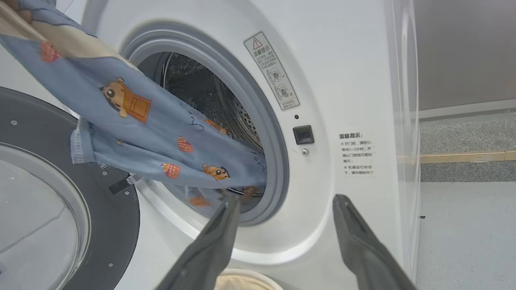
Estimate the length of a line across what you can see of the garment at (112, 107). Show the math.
True size ≈ 12.2 cm
Edges: (74, 162), (139, 71)
Size in the image = √((139 - 74)² + (162 - 71)²) = 112 px
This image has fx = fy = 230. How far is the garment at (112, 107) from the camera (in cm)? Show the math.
Depth = focal length × true size / size in the image = 230 × 12.2 / 112 = 25.1 cm
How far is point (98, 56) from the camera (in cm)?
21.9
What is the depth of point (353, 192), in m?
0.260
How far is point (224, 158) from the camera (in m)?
0.332
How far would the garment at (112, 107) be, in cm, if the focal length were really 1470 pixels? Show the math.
Depth = focal length × true size / size in the image = 1470 × 12.2 / 112 = 160.1 cm
